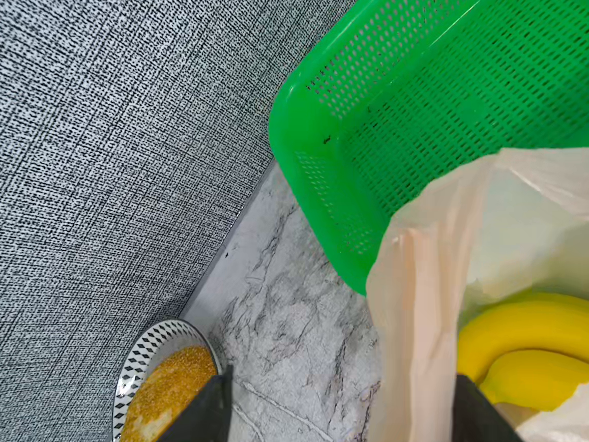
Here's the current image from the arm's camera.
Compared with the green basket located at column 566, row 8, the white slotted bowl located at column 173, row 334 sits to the left in the photo.
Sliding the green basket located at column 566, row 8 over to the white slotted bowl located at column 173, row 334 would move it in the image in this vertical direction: down.
